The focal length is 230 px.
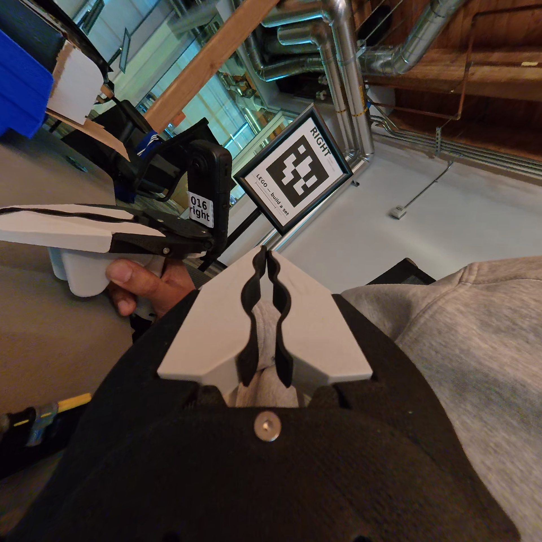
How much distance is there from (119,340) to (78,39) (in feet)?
5.168

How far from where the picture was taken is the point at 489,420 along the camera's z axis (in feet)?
0.547

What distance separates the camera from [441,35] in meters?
2.132

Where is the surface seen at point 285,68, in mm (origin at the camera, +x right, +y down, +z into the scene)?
(195, -2722, 3052)

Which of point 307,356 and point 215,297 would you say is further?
point 215,297

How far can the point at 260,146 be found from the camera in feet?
13.266

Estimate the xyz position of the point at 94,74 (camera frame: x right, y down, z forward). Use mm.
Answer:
(-233, -259, 300)

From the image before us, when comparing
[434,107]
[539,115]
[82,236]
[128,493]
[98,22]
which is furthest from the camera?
[98,22]

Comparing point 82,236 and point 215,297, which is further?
point 82,236

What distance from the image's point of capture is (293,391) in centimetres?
24.6

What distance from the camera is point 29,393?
12.1 cm

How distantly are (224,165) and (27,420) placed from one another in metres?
0.211

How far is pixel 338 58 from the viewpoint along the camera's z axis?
6.970 feet

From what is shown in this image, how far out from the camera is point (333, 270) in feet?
8.701

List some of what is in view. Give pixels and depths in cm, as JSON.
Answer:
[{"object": "framed marker sign", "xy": [293, 173], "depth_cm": 71.4}, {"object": "grey sleeve", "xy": [439, 352], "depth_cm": 21.2}]

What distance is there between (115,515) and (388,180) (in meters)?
3.381

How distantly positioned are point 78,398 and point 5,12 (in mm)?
393

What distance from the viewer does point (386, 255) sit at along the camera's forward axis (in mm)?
2448
